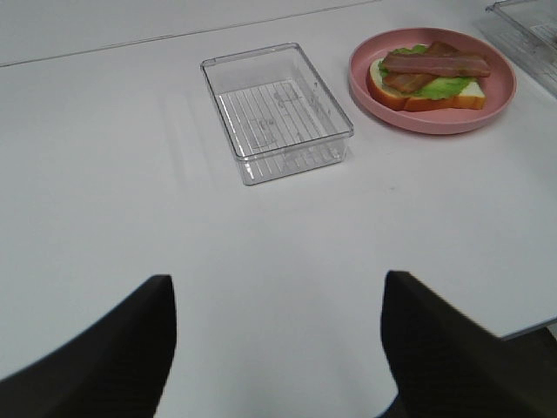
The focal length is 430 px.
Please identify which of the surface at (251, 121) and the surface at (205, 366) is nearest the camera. The surface at (205, 366).
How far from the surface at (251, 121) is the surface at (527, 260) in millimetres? 340 millimeters.
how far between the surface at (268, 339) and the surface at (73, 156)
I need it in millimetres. 323 millimeters.
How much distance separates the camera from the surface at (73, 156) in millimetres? 513 millimeters.
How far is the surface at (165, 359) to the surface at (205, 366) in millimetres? 261 millimeters.
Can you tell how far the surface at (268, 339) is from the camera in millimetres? 363 millimeters.
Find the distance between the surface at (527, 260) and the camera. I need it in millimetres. 408 millimeters.
